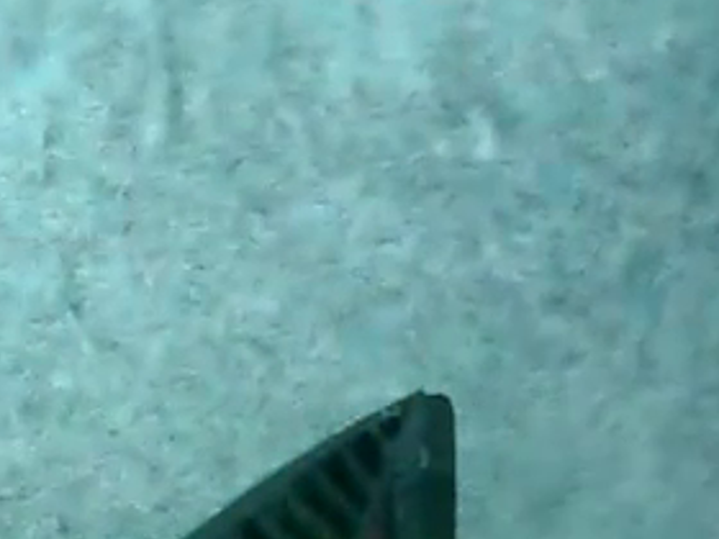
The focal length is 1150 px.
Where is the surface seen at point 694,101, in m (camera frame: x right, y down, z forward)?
(0.069, -0.035, 0.234)

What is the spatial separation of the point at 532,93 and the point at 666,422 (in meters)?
0.079

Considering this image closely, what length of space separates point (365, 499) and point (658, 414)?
0.150 metres

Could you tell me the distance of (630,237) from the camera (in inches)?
9.49

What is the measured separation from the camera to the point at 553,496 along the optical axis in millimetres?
256

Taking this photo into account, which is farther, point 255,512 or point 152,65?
point 152,65

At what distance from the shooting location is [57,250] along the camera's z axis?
24.7 cm

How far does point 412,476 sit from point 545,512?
145 mm

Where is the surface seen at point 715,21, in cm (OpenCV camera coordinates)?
(7.3, -5.1, 22.9)

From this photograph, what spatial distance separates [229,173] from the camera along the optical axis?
0.242 m

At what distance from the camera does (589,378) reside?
0.249 meters

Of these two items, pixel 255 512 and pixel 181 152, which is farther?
pixel 181 152

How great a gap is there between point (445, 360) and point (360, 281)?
2.5cm

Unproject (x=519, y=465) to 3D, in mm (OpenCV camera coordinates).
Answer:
(35, 44, 254)

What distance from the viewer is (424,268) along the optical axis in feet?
0.803

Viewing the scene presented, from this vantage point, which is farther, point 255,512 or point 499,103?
point 499,103

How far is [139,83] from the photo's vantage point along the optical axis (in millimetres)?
238

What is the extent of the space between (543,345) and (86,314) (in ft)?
0.311

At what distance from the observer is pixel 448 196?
0.790 feet

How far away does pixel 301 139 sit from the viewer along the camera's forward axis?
0.240m
